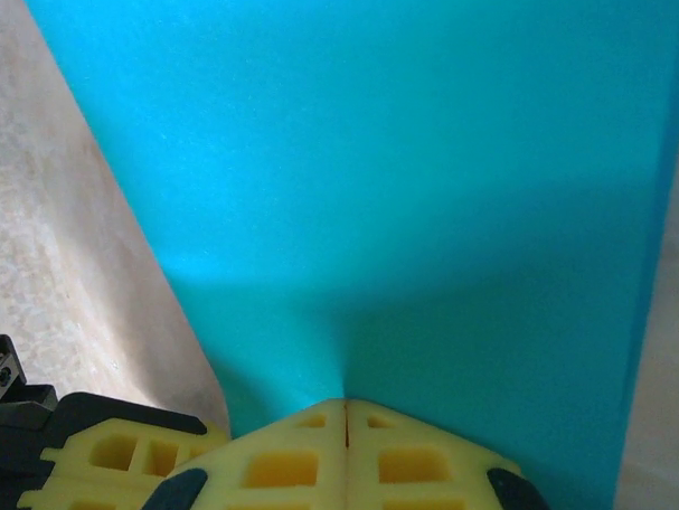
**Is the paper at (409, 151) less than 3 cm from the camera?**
nope

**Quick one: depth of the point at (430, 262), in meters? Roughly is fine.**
0.07 m

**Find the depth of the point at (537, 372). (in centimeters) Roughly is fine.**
6 cm

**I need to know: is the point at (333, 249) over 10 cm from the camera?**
nope

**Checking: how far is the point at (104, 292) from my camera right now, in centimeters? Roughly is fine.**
19 cm

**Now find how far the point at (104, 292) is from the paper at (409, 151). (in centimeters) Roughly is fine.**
17 cm

